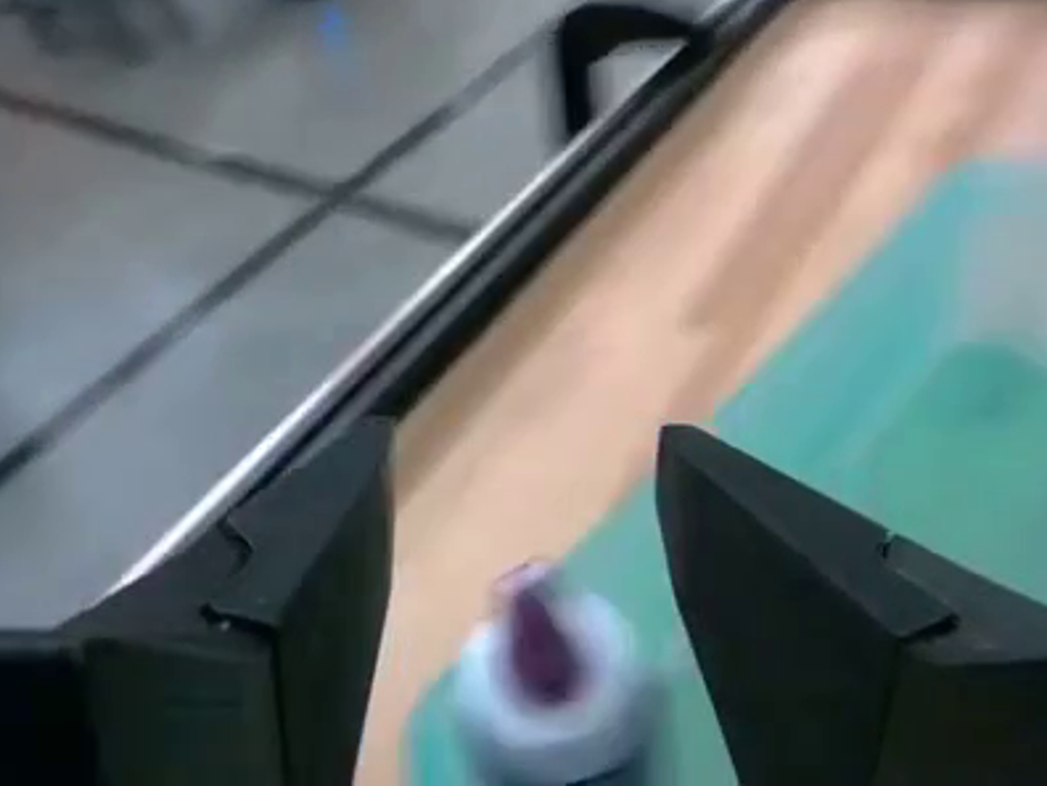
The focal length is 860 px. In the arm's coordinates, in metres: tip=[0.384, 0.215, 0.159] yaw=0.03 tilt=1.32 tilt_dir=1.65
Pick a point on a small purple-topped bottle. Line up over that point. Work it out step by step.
Small purple-topped bottle: pixel (538, 668)
Spot straight below the gripper: (591, 698)
Error right in the image ~ -0.007 m
Error up in the image ~ 0.001 m
Image right, in the arm's axes = (cos(yaw), sin(yaw)) = (cos(0.03), sin(0.03)) = (1.000, 0.030)
Image up, in the arm's axes = (-sin(yaw), cos(yaw)) = (-0.030, 1.000)
Move = error right * image right + error up * image up = -0.007 * (1.000, 0.030) + 0.001 * (-0.030, 1.000) = (-0.007, 0.001) m
Target = tip + move = (0.384, 0.215) + (-0.007, 0.001) = (0.377, 0.216) m
Length of the move = sqrt((-0.007)**2 + 0.001**2) = 0.007 m
Lined up to begin with (within 0.02 m)? 0.007 < 0.02, so yes
